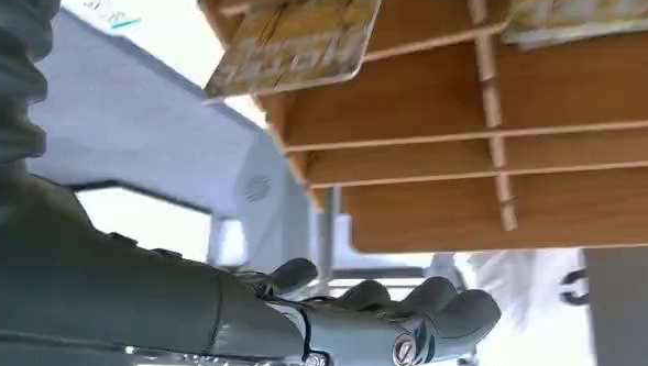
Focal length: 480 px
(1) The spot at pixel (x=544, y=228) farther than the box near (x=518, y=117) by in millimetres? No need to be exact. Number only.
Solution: 62
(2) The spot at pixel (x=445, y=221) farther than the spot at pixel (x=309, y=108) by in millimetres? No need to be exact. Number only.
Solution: 44
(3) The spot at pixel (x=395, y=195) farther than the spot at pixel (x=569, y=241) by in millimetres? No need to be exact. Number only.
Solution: 47
